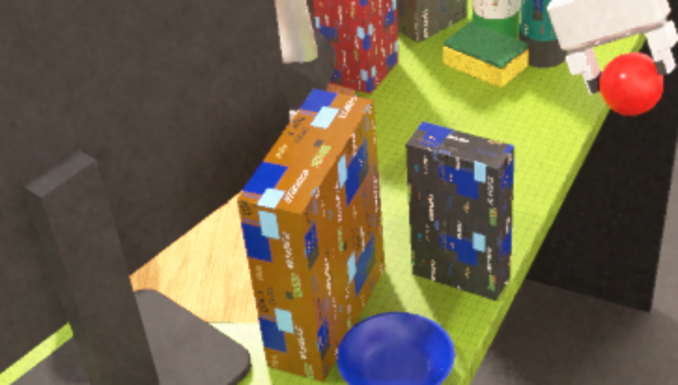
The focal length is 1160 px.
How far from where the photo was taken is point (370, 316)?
1.106 metres

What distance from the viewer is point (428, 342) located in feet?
3.588

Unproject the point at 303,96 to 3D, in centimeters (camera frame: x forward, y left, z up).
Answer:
(126.6, 3.9, 10.4)

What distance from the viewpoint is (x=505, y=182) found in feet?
3.467

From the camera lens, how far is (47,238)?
0.913m

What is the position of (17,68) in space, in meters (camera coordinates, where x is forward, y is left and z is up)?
(0.846, 0.234, 0.090)

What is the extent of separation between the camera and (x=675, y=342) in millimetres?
2179

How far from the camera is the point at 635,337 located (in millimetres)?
2197

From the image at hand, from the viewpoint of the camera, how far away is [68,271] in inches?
36.58

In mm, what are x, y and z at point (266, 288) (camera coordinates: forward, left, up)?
(1021, 64, -85)

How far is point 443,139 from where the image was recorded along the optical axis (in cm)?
106.7

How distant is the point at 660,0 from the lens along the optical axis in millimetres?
1164
